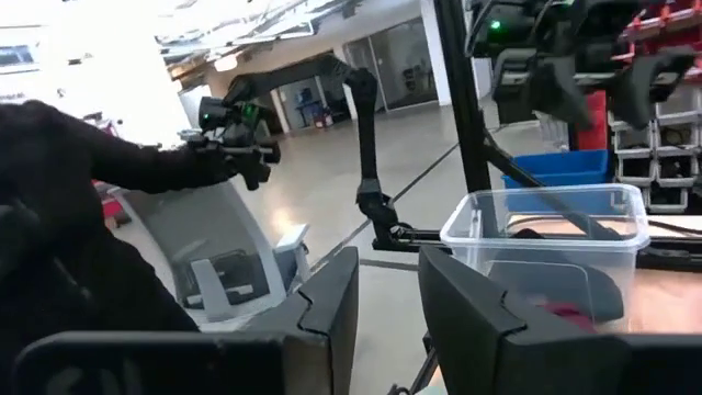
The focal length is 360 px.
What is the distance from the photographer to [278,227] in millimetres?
3864

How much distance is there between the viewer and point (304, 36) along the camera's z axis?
5.778 m

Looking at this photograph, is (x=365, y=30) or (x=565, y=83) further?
(x=365, y=30)

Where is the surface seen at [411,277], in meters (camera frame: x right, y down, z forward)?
(0.399, 0.515, 2.340)

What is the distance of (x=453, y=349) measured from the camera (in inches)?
3.09

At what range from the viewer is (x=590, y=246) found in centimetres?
41.9

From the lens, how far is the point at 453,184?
12.021 feet

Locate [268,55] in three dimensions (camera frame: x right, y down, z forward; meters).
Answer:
(-1.395, -2.406, 5.886)

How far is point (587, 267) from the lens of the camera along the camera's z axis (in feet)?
1.489

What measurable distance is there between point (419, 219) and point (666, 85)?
110.13 inches

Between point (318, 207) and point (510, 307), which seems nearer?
point (510, 307)

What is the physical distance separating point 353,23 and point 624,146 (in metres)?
4.732

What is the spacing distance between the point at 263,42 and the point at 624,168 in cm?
541.1

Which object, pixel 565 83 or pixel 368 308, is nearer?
pixel 565 83

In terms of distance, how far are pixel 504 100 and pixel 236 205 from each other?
1.155 meters

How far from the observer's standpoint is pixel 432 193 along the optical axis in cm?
360.8

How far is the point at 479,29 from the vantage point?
0.429 m

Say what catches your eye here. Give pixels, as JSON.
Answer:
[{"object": "clear plastic tub", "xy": [548, 247]}]
